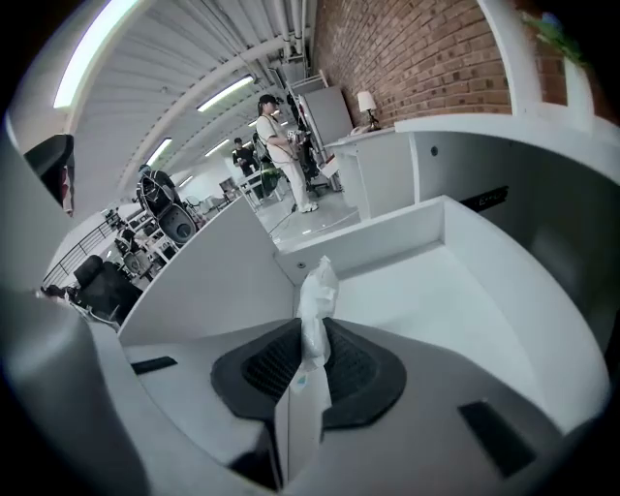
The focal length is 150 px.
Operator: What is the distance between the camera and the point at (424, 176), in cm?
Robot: 19.6
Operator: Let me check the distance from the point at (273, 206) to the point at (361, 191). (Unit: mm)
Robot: 2341
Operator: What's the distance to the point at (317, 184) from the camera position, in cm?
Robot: 266.4
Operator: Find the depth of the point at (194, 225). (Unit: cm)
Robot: 108.7
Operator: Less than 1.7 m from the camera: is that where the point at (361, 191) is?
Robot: Yes
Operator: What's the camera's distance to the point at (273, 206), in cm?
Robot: 300.8
